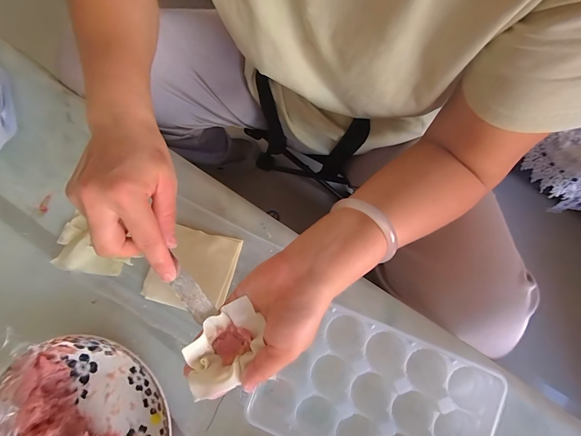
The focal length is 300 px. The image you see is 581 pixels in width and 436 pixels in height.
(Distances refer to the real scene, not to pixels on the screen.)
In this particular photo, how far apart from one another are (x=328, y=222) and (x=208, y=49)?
0.33 m

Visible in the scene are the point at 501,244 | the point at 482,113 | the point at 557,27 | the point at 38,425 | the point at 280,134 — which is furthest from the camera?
the point at 280,134

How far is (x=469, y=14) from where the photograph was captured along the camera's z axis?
0.594ft

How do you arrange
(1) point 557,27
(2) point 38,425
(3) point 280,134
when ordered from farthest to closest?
1. (3) point 280,134
2. (2) point 38,425
3. (1) point 557,27

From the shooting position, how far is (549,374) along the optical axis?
0.76m

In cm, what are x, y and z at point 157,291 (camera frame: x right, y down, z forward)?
(-15.0, 8.3, 33.3)

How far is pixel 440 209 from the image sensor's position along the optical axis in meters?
0.28

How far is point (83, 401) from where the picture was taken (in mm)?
315

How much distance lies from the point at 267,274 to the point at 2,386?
274 millimetres

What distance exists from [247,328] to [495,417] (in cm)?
25.0

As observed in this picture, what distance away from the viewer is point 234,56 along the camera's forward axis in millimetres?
449

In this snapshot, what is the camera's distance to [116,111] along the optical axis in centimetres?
24.1

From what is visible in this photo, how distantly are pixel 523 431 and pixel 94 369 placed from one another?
0.47 m

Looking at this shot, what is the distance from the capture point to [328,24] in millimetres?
244

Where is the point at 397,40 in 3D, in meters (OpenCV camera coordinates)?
(0.077, -0.128, 0.214)

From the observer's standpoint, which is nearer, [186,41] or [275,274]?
[275,274]

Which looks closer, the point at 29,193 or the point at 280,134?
the point at 29,193

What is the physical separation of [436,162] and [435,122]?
0.206 feet

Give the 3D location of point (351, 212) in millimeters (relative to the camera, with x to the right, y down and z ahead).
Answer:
(54, -4, 262)

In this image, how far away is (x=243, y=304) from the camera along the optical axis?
25.7 centimetres

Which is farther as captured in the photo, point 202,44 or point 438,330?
point 202,44

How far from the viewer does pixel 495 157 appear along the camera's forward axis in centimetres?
26.0

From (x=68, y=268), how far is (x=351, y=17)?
0.38 metres
